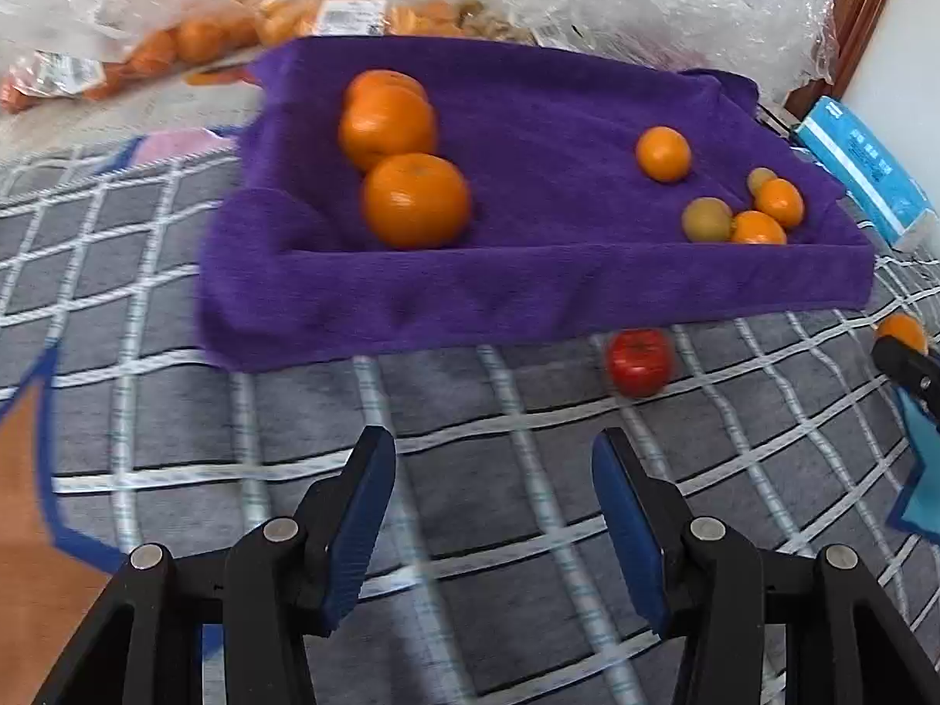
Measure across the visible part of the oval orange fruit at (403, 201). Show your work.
Physical size ≈ 4.1 cm
Edge pixels: (361, 201), (470, 201)
Size in pixels = 470 - 361 = 109 px
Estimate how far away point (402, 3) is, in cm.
29.2
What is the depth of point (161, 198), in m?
0.17
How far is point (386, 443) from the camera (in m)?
0.11
